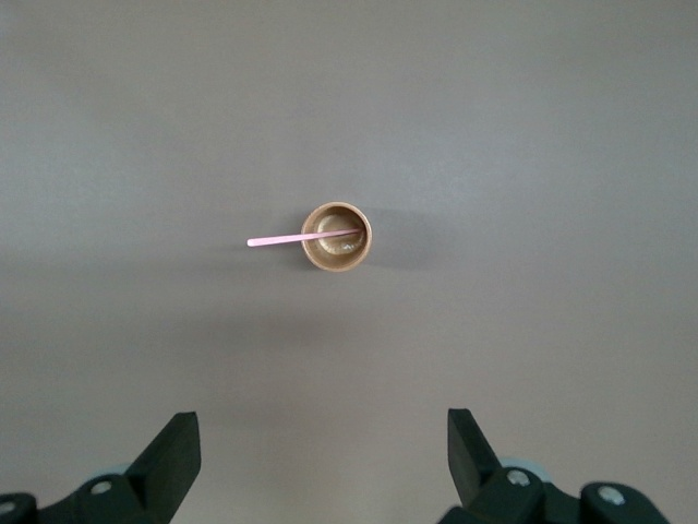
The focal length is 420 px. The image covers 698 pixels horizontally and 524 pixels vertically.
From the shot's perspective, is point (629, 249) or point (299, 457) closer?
point (629, 249)

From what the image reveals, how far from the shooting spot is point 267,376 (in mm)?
642

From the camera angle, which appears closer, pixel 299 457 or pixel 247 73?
pixel 247 73

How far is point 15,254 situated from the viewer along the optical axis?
630 millimetres

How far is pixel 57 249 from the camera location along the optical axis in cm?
62.7

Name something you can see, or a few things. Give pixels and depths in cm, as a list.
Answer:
- orange-brown cup (337, 236): 60.0 cm
- chopstick (286, 238): 56.3 cm

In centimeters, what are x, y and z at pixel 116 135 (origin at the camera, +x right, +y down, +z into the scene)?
(-33.9, -18.4, 60.3)

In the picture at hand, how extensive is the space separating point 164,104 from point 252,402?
457 millimetres

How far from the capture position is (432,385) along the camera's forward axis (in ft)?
2.078

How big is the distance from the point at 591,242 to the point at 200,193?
56.6cm

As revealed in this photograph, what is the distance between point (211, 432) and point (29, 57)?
607 millimetres

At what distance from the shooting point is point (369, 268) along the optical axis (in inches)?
24.21

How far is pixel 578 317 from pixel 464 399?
206 mm

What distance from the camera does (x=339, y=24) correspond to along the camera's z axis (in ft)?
1.876

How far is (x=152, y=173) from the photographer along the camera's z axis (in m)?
0.608

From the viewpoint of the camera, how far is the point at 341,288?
2.036 ft

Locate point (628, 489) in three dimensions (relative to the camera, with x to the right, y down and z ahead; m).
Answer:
(0.064, 0.052, 0.096)

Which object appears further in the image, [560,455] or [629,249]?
[560,455]
